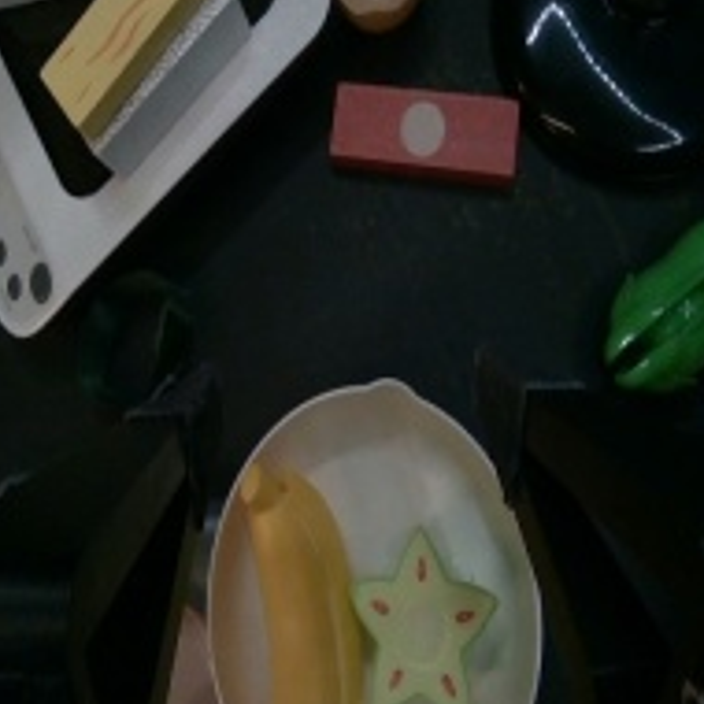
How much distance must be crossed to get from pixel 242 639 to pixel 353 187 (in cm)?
14.3

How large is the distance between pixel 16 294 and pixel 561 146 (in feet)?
0.75

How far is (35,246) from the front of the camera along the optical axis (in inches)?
9.26

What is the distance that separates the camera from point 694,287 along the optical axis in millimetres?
202

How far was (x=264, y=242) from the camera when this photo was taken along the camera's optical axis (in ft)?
0.83

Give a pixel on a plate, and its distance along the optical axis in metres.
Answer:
(457, 453), 0.214 metres

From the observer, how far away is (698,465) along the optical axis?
89mm

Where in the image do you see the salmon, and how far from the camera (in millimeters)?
(427,127), 237 millimeters

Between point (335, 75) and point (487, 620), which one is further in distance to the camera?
point (335, 75)

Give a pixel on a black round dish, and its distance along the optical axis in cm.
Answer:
[642, 9], 21.4 cm

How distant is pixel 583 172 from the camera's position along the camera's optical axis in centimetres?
23.5

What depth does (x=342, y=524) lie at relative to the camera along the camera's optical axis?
0.23 meters

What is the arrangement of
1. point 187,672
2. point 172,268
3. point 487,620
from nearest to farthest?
1. point 487,620
2. point 187,672
3. point 172,268

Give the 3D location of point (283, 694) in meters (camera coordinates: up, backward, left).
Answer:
(-0.088, -0.203, 0.024)

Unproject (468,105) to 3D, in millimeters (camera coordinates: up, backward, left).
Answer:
(75, -235, -47)

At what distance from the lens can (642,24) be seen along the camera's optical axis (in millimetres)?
220

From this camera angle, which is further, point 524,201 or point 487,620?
point 524,201

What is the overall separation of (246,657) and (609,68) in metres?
0.22

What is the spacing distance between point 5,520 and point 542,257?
0.20 meters

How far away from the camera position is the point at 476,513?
221 mm
